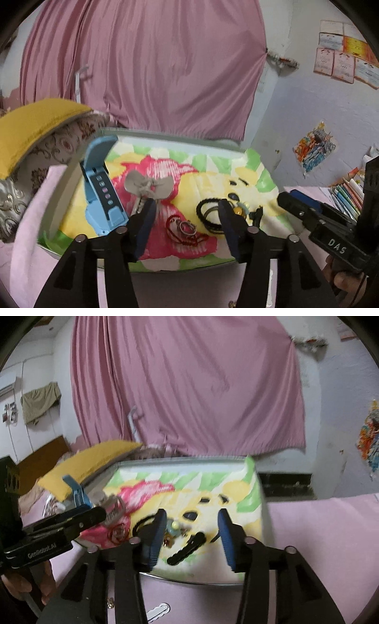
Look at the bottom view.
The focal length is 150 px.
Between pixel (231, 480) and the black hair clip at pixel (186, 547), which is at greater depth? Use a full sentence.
Given pixel (231, 480) and the black hair clip at pixel (186, 547), the farther one from the lens is pixel (231, 480).
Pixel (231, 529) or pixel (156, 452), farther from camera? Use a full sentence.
Between pixel (231, 529) and pixel (156, 452), the object deeper in the scene is pixel (156, 452).
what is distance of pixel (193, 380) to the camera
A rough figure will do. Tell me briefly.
The camera is separated from pixel (193, 380) by 98cm.
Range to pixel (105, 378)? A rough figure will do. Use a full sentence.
Seen from the camera, pixel (105, 378) lies at a depth of 104cm.
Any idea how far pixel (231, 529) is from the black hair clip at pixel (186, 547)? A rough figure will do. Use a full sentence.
distance from pixel (231, 529) to the black hair clip at pixel (186, 547) is roughly 9cm
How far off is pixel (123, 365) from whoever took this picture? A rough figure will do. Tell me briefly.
The camera depth at pixel (123, 365) is 100cm.
